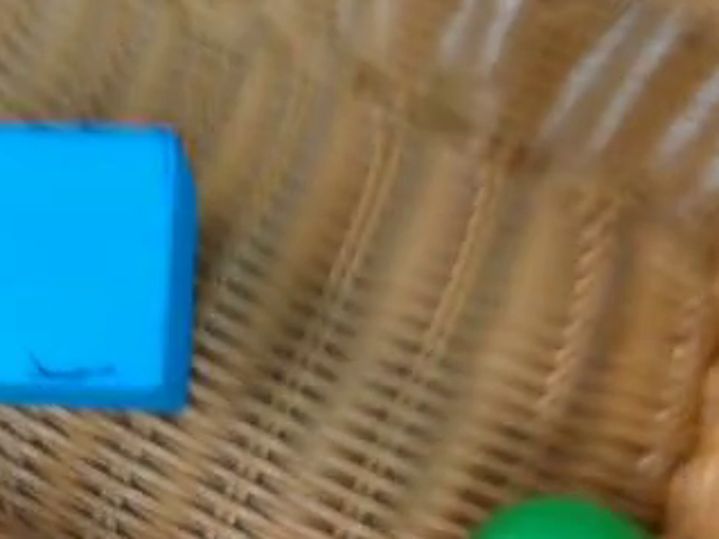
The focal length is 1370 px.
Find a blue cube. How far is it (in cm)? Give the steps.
Position in the image: (50, 280)
Edge pixels: (45, 405), (59, 124)
Size in pixels = √((59 - 45)² + (405 - 124)²) = 281 px
True size ≈ 5.7 cm
Depth = focal length · true size / size in pixels = 1370 · 5.7 / 281 = 27.8 cm
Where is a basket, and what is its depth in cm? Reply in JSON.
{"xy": [566, 217], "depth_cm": 32.2}
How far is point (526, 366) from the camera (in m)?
0.316
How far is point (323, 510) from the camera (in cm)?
31.4
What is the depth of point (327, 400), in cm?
31.7
